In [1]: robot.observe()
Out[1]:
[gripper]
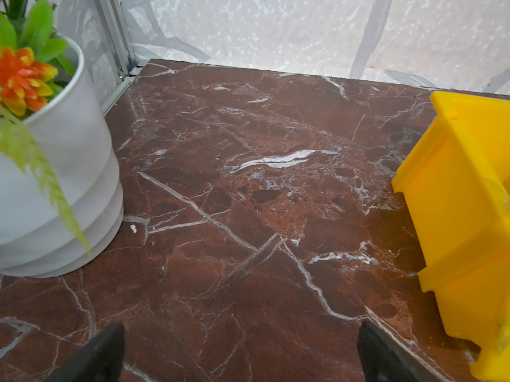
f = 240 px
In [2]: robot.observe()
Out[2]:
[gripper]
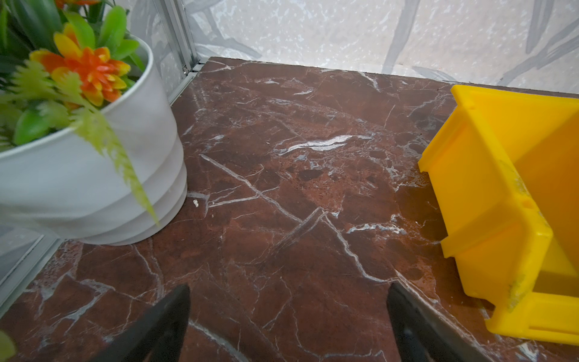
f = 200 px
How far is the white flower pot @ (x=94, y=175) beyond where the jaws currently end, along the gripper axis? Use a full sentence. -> Depth-wise, along the approach, the white flower pot @ (x=94, y=175) lies in front of the fingers by 3.5 centimetres.
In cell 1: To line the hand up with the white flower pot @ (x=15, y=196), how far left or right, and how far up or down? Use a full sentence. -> Pointing the fingers straight at the white flower pot @ (x=15, y=196) calls for a shift of 9.9 centimetres to the left and 4.3 centimetres up.
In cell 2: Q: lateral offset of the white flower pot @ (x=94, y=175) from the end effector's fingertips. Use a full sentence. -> For the fingers to line up with the white flower pot @ (x=94, y=175), the hand should shift 9.9 centimetres to the left.
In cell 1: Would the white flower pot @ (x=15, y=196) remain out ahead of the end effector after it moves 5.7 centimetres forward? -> No
